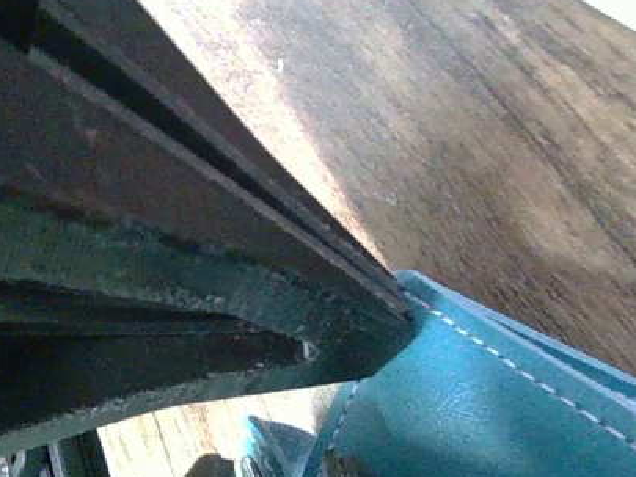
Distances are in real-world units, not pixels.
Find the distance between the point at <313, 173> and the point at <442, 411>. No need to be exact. Around 0.06 m.
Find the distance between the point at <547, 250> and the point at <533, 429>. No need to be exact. Around 0.03 m.
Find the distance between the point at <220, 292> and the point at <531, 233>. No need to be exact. Around 0.05 m.
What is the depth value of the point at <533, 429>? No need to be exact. Maybe 0.07 m.
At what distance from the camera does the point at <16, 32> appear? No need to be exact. Depth: 0.06 m.
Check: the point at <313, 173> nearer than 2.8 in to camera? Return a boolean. False
